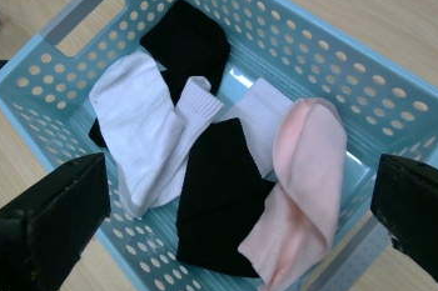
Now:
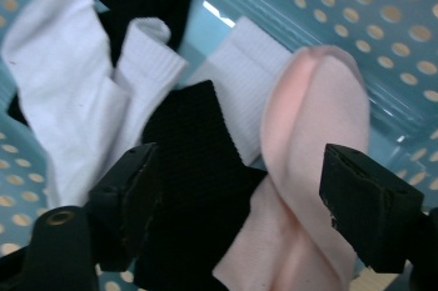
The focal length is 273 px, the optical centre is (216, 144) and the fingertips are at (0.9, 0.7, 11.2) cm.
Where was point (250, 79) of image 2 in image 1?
[265, 118]
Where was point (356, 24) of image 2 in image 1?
[334, 85]
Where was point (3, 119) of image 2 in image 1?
[82, 140]
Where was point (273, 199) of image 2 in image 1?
[281, 197]
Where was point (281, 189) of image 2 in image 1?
[287, 188]
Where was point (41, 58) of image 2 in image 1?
[116, 99]
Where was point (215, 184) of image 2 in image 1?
[240, 187]
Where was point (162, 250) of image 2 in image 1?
[200, 232]
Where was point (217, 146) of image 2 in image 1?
[242, 161]
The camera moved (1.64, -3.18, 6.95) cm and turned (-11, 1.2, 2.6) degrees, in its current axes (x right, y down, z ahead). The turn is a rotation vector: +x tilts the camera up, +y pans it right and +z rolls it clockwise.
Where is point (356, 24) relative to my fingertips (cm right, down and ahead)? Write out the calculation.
Same point in image 1: (334, 85)
Lens distortion: small
Corrected for the turn = (334, 85) rotated by (11, -1.2, -2.6) degrees = (330, 22)
Shift in x = 330 − 356 = -26 px
Pixels from centre = 330 − 216 = 114 px
Depth = (focal length × move right − pixels from centre × move ahead) ÷ shift = (273 × 1.64 − 114 × 6.95) ÷ (-26) = (447.72 − 792.3) ÷ (-26) = -344.58 ÷ (-26) = 13.3 cm
Right of the camera = (x − centre x) × depth ÷ focal length = (356 − 216) × 13.3 ÷ 273 = 6.8 cm
Down from the camera = (y − centre y) × depth ÷ focal length = (24 − 144) × 13.3 ÷ 273 = -5.8 cm
From the fingertips = (right, down, depth) − fingertips = (6.8, -5.8, 13.3) − (0.9, 0.7, 11.2) = (5.9, -6.5, 2.1) cm
Between the fingers? no
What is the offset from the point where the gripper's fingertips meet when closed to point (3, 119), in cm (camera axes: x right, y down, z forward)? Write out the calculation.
Same point in image 1: (82, 140)
Lens distortion: small
Corrected for the turn = (82, 140) rotated by (11, -1.2, -2.6) degrees = (71, 93)
Shift in x = 71 − 3 = 68 px
Pixels from centre = 71 − 216 = -145 px
Depth = (focal length × move right − pixels from centre × move ahead) ÷ shift = (273 × 1.64 − (-145) × 6.95) ÷ 68 = (447.72 − (-1007.75)) ÷ 68 = 1455.47 ÷ 68 = 21.4 cm
Right of the camera ≈ -16.9 cm
Down from the camera ≈ -2.0 cm
From the fingertips = (right, down, depth) − fingertips = (-16.9, -2.0, 21.4) − (0.9, 0.7, 11.2) = (-17.8, -2.7, 10.2) cm
Between the fingers? no
